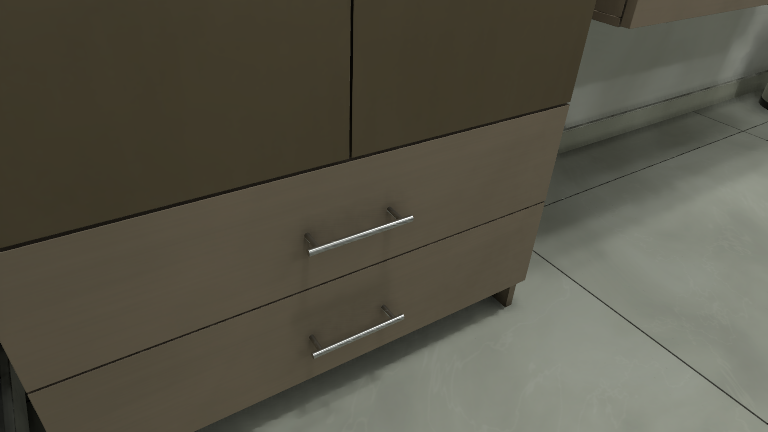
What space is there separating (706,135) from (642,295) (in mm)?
1027

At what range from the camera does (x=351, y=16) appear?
58.4 centimetres

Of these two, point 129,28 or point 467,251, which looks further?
point 467,251

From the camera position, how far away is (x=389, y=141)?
2.293ft

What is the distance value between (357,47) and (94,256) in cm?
35.7

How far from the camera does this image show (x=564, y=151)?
5.729ft

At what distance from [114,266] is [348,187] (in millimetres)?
287

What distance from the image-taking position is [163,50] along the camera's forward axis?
0.49 m

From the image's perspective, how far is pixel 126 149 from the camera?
0.52 meters

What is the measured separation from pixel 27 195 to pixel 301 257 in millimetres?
320

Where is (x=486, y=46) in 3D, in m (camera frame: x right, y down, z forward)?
(0.135, -0.223, 0.708)

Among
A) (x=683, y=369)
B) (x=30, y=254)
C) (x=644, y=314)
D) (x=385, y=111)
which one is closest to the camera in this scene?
(x=30, y=254)

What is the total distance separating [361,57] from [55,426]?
56.2 centimetres

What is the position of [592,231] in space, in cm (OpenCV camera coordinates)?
(53.5, 4.0, 138.3)

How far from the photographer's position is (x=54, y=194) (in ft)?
1.66

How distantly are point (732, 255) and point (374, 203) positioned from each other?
3.459ft

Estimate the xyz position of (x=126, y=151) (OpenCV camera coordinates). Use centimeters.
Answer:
(-24.9, -6.2, 52.1)

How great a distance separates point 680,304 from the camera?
3.836ft

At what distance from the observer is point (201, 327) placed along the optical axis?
0.68m

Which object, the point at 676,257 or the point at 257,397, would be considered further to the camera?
the point at 676,257

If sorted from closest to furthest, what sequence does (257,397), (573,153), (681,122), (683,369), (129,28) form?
(129,28), (257,397), (683,369), (573,153), (681,122)

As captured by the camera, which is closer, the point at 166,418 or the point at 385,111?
the point at 385,111

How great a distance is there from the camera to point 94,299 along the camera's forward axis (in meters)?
0.58
